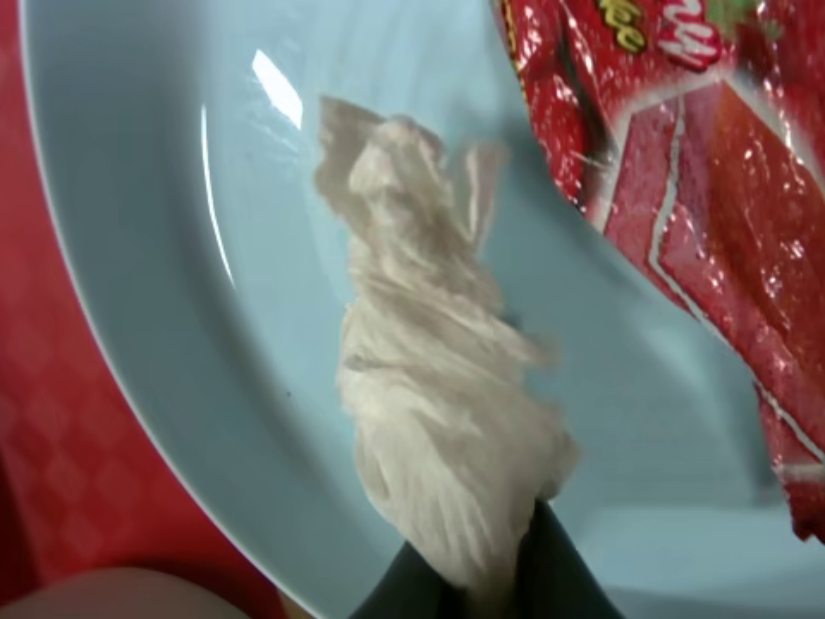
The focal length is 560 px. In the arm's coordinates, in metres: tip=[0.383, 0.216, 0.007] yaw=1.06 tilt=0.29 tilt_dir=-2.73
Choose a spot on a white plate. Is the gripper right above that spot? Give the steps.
White plate: pixel (174, 85)
Spot straight below the gripper: (493, 497)
Gap right in the image ≈ -0.055 m
Gap up in the image ≈ 0.070 m
Image right, in the arm's axes = (cos(yaw), sin(yaw)) = (cos(1.06), sin(1.06)) = (0.489, 0.872)
Image up, in the arm's axes = (-sin(yaw), cos(yaw)) = (-0.872, 0.489)
Move = gap right × image right + gap up × image up = -0.055 × (0.489, 0.872) + 0.070 × (-0.872, 0.489) = (-0.088, -0.014) m
Goal = tip + move = (0.383, 0.216) + (-0.088, -0.014) = (0.295, 0.202) m
Distance to move = √((-0.088)² + (-0.014)²) = 0.089 m
Lined up (within 0.02 m)? 0.089 ≥ 0.02, so no
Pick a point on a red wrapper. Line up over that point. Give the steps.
Red wrapper: pixel (727, 110)
Spot straight below the gripper: (493, 497)
Gap right in the image ≈ 0.031 m
Gap up in the image ≈ 0.064 m
Image right, in the arm's axes = (cos(yaw), sin(yaw)) = (cos(1.06), sin(1.06)) = (0.489, 0.872)
Image up, in the arm's axes = (-sin(yaw), cos(yaw)) = (-0.872, 0.489)
Move = gap right × image right + gap up × image up = 0.031 × (0.489, 0.872) + 0.064 × (-0.872, 0.489) = (-0.041, 0.058) m
Goal = tip + move = (0.383, 0.216) + (-0.041, 0.058) = (0.342, 0.274) m
Distance to move = √((-0.041)² + 0.058²) = 0.071 m
Already lined up (within 0.02 m)? 0.071 ≥ 0.02, so no
